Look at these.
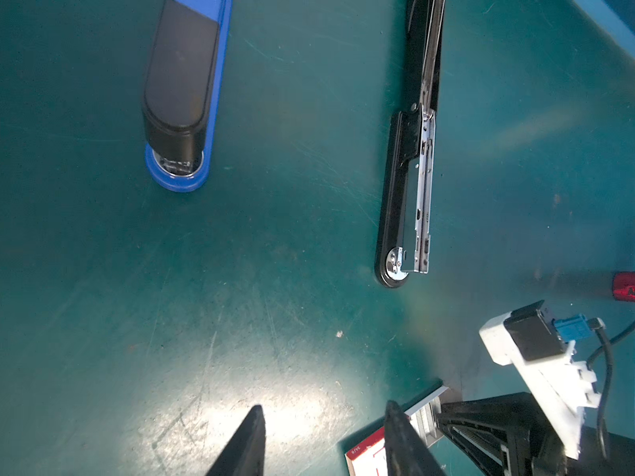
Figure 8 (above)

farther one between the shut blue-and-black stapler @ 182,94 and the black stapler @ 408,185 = The black stapler
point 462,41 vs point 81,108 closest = Point 81,108
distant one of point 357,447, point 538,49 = Point 538,49
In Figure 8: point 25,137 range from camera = 6 inches
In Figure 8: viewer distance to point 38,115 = 6 inches
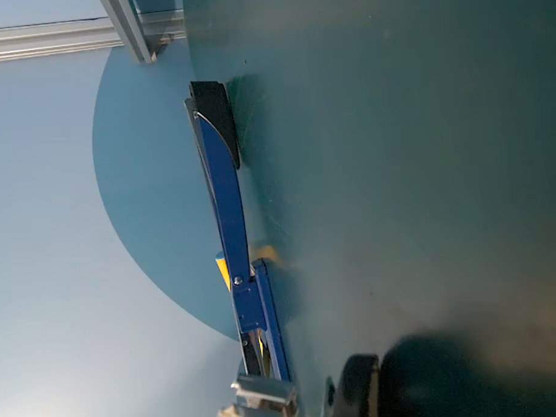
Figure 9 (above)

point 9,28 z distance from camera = 27 inches
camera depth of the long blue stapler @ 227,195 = 12 inches
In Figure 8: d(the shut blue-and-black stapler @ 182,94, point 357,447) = 11 inches
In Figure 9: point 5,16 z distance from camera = 26 inches
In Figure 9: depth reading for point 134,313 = 30 inches
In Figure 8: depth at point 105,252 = 6 inches
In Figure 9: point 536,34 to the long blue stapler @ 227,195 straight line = 11 inches
